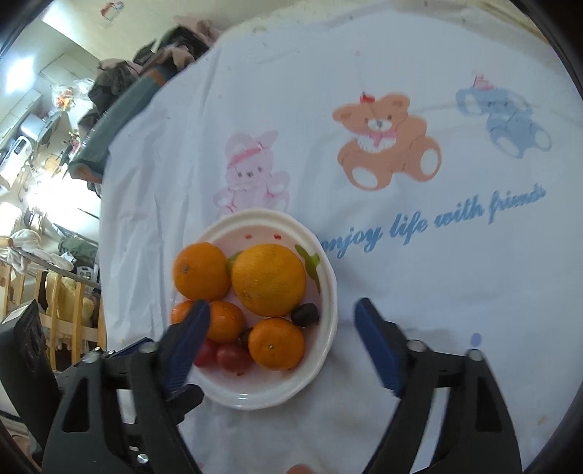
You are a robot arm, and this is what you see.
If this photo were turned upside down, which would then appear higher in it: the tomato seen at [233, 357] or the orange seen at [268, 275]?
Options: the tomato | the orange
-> the tomato
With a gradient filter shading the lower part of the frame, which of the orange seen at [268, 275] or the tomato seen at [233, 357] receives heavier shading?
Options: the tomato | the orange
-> the tomato
